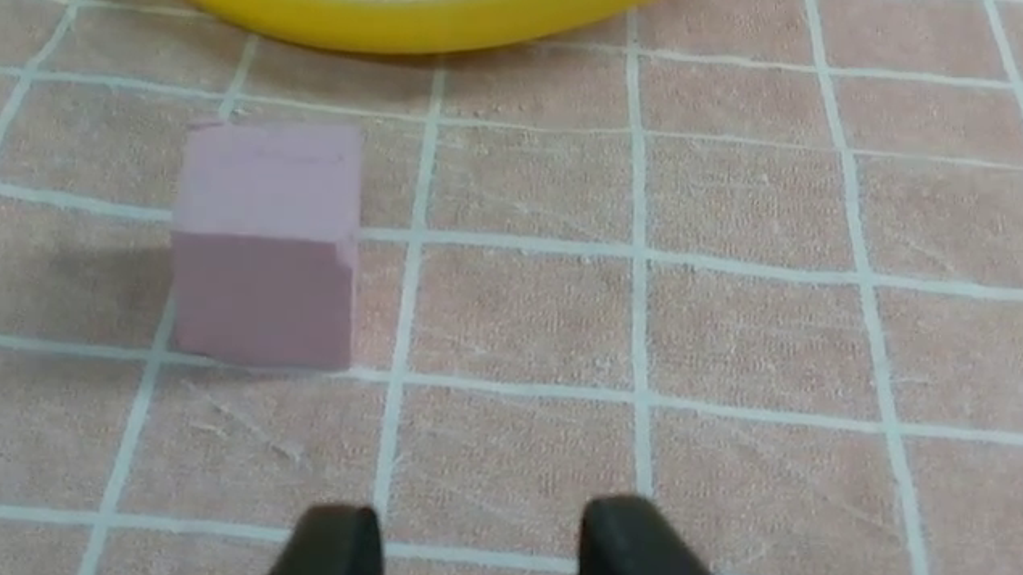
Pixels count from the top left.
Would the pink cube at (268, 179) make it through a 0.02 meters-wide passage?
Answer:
no
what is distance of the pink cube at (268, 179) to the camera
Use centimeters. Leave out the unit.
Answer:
27.4
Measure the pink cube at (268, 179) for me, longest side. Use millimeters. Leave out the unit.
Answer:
47
